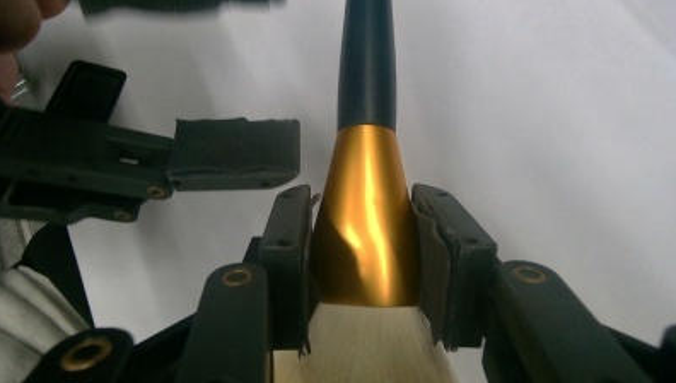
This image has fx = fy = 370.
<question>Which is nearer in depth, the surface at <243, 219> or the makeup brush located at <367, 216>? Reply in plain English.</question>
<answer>Of the surface at <243, 219> and the makeup brush located at <367, 216>, the shallower in depth is the makeup brush located at <367, 216>.</answer>
